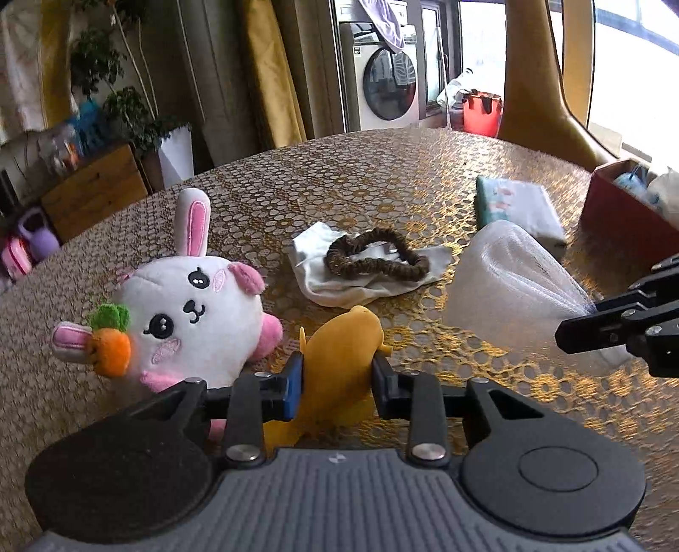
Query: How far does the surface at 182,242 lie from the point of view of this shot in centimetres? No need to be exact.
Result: 16
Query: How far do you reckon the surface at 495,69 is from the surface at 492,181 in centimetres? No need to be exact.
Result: 247
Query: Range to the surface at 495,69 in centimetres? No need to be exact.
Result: 186
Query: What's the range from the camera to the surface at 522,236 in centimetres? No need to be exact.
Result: 15
